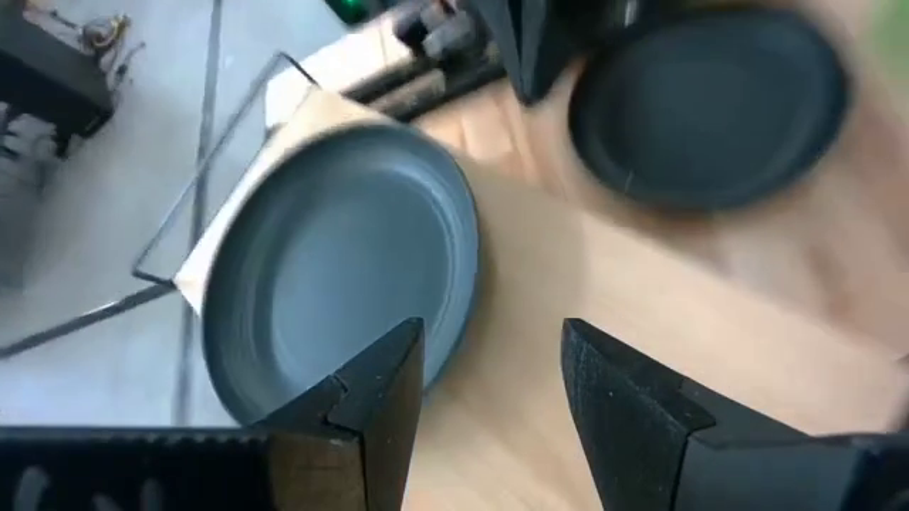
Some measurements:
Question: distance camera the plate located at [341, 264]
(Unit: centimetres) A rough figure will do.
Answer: The depth is 27cm.

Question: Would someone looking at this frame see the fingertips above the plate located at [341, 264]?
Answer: No.

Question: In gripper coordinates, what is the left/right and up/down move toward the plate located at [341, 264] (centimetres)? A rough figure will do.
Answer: It's 8cm left and 4cm down.

